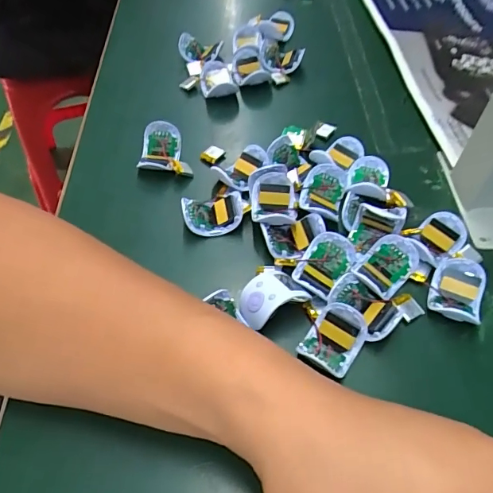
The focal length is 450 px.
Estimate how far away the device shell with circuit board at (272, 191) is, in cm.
31.1
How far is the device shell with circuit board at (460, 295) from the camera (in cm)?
27.6
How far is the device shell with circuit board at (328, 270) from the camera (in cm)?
28.2
